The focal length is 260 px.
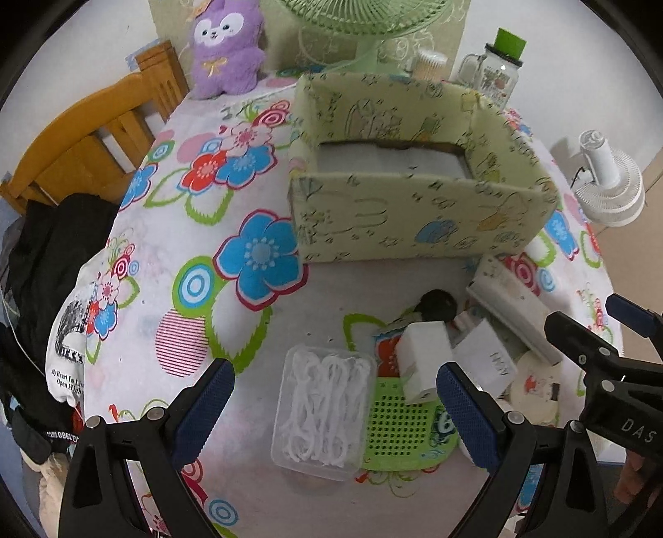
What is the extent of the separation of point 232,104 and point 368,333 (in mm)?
402

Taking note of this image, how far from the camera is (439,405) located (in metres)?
0.163

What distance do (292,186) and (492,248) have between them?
176 mm

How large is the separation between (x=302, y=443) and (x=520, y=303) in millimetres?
203

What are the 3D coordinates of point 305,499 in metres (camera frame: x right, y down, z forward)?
(-0.022, 0.160, 0.143)

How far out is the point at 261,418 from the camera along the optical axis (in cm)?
16.5

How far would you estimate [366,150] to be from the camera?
24.7 centimetres

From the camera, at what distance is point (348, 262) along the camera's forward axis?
8.22 inches

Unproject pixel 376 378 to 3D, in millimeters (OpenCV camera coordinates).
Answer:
(29, 63, 170)

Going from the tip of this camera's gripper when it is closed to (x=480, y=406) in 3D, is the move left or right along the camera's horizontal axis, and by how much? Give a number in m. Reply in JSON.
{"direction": "right", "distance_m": 0.052}

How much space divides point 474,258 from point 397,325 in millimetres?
104

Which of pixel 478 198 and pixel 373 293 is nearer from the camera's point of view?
pixel 478 198

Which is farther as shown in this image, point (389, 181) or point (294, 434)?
point (294, 434)

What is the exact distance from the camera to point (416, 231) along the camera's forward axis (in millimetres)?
161

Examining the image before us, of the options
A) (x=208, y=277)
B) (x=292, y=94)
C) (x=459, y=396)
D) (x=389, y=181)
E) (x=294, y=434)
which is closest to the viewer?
(x=459, y=396)

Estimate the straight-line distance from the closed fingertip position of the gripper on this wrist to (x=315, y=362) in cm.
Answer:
5.5

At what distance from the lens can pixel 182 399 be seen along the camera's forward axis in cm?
7.4

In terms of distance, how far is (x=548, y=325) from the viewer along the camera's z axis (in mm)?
105

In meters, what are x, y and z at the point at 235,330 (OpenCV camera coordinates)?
(-0.077, 0.032, 0.188)

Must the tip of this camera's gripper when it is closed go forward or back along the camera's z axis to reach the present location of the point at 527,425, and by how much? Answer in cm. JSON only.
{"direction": "back", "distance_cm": 7.5}

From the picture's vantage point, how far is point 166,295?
0.196 m

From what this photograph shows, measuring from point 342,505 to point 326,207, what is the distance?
0.211m

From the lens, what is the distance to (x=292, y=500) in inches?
5.60

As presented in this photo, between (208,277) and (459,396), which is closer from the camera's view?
(459,396)

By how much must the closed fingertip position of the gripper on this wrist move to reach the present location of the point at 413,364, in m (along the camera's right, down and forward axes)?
(0.049, 0.012, 0.016)

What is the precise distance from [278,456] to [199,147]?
35.8 cm

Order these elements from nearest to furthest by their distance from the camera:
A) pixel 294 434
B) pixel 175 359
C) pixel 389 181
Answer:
pixel 389 181, pixel 294 434, pixel 175 359
